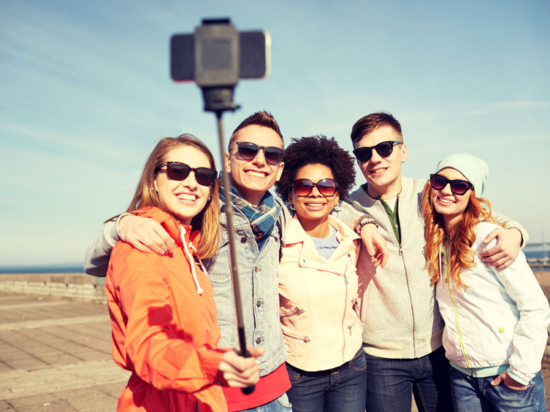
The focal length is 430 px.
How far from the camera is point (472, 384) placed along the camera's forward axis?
2345 mm

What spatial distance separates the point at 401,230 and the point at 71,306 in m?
12.3

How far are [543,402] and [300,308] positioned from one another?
4.36 ft

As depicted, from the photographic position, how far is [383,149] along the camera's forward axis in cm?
274

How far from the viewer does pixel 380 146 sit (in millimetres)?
2735

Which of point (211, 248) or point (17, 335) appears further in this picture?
point (17, 335)

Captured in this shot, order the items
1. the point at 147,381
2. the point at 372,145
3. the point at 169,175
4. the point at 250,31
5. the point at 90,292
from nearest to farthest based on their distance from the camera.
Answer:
the point at 250,31, the point at 147,381, the point at 169,175, the point at 372,145, the point at 90,292

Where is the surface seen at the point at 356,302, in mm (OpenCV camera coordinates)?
(496, 595, 2652)

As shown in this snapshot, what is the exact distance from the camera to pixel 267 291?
2.14 meters

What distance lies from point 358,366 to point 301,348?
0.40 m

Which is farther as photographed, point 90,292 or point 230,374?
point 90,292

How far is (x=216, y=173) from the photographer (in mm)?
2053

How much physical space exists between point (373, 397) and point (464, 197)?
4.30 feet

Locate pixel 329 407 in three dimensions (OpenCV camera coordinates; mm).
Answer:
(307, 1148, 2455)

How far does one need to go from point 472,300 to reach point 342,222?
2.85 ft

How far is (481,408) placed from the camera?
233cm

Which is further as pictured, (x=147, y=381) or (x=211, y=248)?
(x=211, y=248)

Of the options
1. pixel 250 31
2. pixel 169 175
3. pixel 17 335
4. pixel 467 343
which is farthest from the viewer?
pixel 17 335

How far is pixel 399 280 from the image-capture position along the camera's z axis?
2.61 meters

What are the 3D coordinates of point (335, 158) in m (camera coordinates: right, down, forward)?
(0.39, -0.30, 2.75)

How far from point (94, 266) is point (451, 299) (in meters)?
1.92

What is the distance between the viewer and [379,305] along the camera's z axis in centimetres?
262

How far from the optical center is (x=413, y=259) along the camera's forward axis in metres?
2.63
